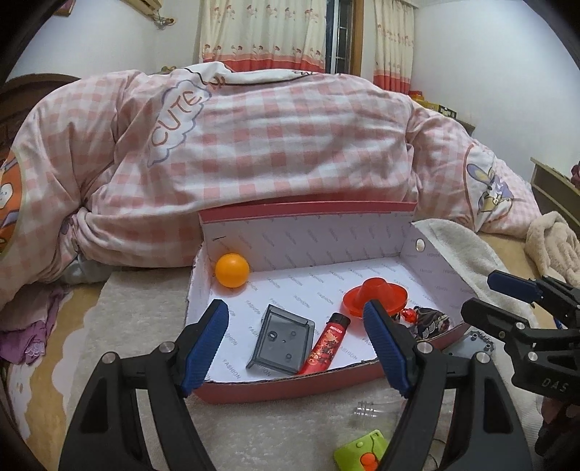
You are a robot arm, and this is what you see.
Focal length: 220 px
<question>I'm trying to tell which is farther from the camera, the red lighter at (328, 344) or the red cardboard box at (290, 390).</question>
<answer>the red lighter</answer>
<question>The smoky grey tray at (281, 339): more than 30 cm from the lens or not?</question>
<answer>no</answer>
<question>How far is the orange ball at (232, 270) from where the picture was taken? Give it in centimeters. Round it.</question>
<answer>23 cm</answer>
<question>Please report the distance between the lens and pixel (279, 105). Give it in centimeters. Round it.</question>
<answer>23 cm</answer>
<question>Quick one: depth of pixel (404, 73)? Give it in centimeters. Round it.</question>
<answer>190 cm</answer>
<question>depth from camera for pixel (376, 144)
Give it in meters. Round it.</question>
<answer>0.27 m</answer>
